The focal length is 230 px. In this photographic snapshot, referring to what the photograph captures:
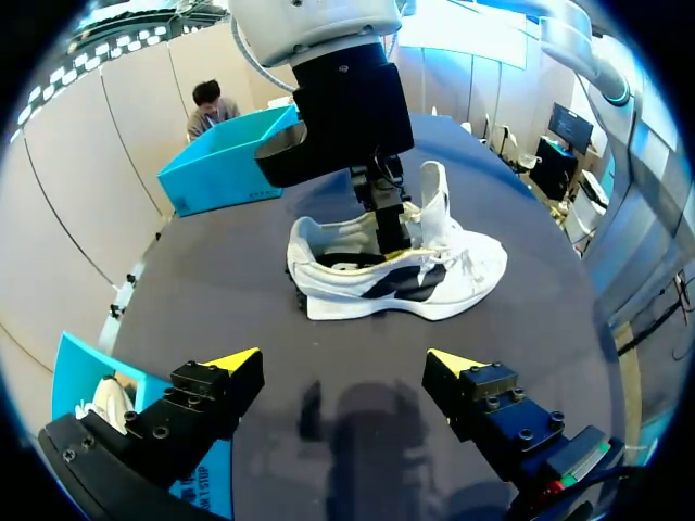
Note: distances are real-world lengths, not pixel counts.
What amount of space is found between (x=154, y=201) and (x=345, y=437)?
2.363 metres

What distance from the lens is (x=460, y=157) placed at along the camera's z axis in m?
0.549

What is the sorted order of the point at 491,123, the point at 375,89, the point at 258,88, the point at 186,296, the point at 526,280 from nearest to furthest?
the point at 375,89 < the point at 526,280 < the point at 186,296 < the point at 491,123 < the point at 258,88

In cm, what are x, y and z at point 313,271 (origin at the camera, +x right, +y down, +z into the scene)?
(-3.3, 0.6, 23.1)

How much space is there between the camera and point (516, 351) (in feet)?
0.738

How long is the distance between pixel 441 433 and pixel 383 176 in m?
0.257

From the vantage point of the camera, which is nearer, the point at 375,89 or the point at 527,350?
the point at 375,89

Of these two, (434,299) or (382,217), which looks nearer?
(382,217)

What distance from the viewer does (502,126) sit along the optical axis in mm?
1323

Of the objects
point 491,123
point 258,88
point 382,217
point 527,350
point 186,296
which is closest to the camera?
point 382,217

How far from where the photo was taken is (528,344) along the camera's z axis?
0.226 metres

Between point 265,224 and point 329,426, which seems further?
point 265,224

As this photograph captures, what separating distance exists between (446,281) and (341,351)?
0.477 feet

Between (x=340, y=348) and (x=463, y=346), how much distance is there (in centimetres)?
15.1

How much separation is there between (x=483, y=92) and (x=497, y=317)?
2.302 metres

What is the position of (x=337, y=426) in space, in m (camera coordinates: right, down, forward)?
(-0.009, 0.171, 0.202)

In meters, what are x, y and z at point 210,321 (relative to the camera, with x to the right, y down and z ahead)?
(-0.202, 0.083, 0.293)

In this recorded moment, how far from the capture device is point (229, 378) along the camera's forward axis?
0.070m

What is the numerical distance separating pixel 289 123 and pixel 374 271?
535 millimetres

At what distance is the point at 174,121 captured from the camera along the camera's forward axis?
1444 millimetres

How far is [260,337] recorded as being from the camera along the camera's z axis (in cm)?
27.5

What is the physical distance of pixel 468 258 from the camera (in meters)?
0.230

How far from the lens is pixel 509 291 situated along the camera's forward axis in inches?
11.04
